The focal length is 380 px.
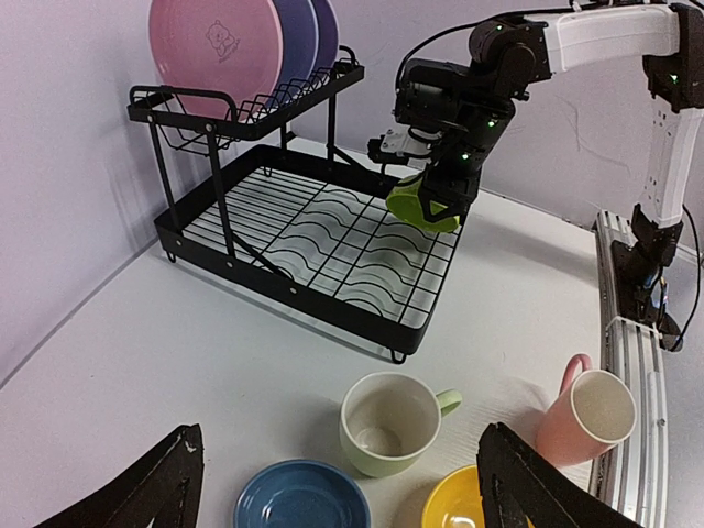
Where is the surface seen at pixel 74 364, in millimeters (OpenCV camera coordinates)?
(-354, 141, 395)

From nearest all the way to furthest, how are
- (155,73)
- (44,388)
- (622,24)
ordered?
(622,24), (44,388), (155,73)

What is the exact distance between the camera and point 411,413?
0.32m

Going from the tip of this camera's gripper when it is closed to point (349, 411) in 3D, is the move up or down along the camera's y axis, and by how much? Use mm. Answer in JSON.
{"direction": "down", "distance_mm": 80}

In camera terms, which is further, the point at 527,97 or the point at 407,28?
the point at 407,28

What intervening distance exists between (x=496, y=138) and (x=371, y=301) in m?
0.25

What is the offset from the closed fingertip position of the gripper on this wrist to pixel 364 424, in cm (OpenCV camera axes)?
(2.3, 11.3, 25.7)

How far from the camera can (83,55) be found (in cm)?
36.0

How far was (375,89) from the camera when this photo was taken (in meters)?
0.74

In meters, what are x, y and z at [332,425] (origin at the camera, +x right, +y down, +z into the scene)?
(-0.009, 0.178, 0.373)

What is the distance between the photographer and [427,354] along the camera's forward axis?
442mm

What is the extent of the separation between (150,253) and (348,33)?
57.7 centimetres

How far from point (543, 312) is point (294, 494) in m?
0.41

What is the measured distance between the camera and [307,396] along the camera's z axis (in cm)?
39.7

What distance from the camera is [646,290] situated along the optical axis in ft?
1.62

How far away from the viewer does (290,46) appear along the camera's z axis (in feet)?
1.19

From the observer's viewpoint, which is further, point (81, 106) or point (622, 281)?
point (622, 281)

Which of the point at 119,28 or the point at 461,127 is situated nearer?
the point at 461,127

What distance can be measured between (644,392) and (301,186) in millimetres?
647

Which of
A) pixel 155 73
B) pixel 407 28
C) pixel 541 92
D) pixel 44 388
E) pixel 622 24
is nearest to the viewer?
pixel 622 24

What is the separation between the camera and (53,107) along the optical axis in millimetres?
354

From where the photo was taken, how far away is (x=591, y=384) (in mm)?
312

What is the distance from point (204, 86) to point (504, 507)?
18.17 inches

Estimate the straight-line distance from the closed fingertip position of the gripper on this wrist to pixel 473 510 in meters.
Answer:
0.30

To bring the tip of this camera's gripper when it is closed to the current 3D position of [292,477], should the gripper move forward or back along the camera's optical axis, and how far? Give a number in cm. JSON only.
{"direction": "forward", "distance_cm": 21.2}

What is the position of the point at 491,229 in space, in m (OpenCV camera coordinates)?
(0.266, -0.052, 0.630)

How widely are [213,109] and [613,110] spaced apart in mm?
673
